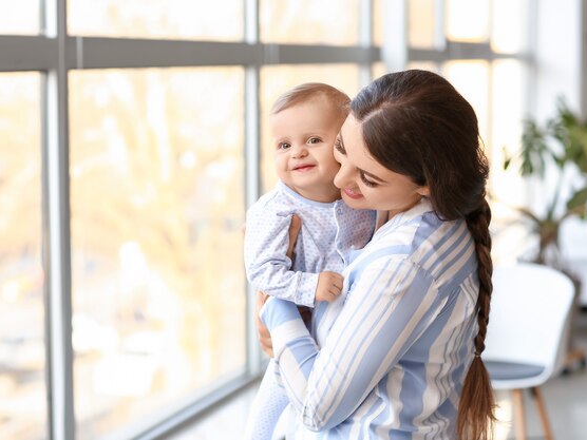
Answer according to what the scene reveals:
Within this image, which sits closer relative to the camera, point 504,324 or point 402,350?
point 402,350

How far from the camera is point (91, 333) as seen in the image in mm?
2990

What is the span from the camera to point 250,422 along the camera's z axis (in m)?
1.97

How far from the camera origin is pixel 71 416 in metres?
2.82

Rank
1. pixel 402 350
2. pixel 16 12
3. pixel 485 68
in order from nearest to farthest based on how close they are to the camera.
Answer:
pixel 402 350
pixel 16 12
pixel 485 68

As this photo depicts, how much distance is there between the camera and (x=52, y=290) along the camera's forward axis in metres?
2.71

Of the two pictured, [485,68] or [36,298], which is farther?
[485,68]

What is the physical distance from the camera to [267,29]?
4.07 metres

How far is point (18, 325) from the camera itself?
103 inches

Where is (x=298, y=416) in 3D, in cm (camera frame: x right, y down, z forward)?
(1, 31, 157)

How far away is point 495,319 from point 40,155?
211 cm

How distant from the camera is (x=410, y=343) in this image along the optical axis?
147 cm

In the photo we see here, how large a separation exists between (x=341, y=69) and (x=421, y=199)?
3439 mm

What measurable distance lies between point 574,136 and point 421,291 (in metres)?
4.39

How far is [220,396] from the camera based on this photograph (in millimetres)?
3852

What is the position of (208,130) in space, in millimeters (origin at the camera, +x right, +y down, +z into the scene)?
(-318, -335, 3775)

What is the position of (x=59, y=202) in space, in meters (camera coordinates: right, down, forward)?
(-0.61, -0.05, 2.64)

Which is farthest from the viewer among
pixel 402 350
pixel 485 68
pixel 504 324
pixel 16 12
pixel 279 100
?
pixel 485 68

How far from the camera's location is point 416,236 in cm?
148

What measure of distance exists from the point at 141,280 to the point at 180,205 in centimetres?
37

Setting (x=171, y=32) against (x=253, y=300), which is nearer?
(x=171, y=32)

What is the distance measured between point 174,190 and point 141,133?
12.2 inches

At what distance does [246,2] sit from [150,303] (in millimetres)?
1265
